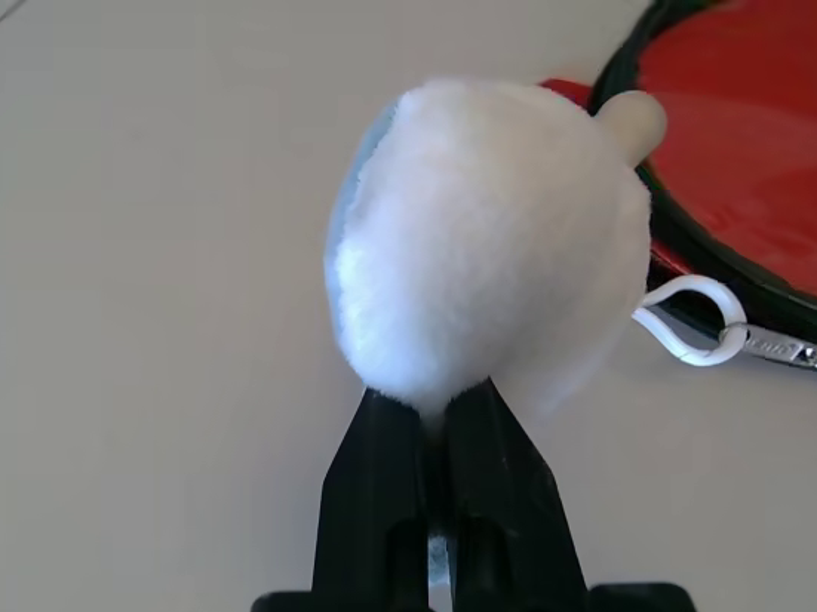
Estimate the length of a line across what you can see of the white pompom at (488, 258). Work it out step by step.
True size ≈ 5.5 cm
Endpoints: (480, 380), (502, 82)
Size in pixels = √((502 − 480)² + (380 − 82)²) = 299 px
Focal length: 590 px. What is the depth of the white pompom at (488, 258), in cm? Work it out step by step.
Distance from the camera = focal length × true size / size in pixels = 590 × 5.5 / 299 = 10.9 cm
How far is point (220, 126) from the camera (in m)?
0.28
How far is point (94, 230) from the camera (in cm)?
26.3
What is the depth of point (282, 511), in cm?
19.7
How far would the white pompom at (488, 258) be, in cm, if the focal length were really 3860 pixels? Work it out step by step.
Distance from the camera = focal length × true size / size in pixels = 3860 × 5.5 / 299 = 71.0 cm
